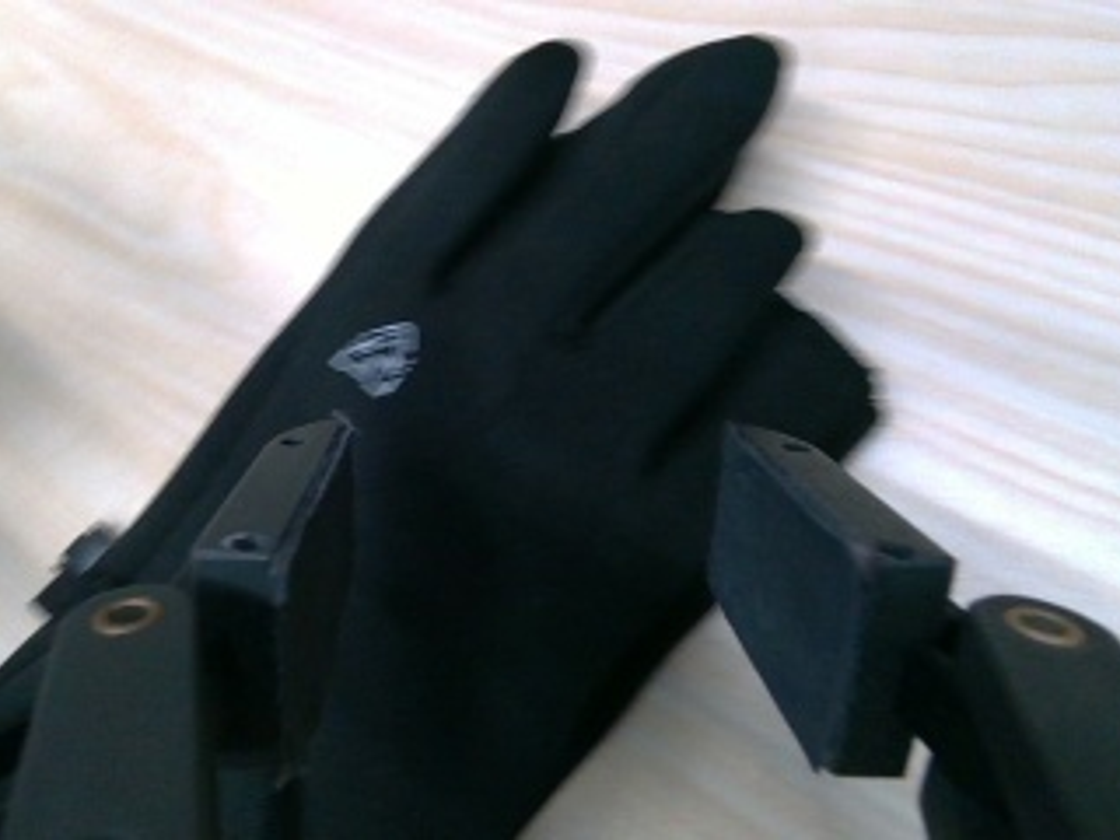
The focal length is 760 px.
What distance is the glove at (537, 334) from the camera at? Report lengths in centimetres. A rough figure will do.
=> ~15 centimetres
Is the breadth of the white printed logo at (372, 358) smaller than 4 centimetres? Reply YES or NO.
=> YES
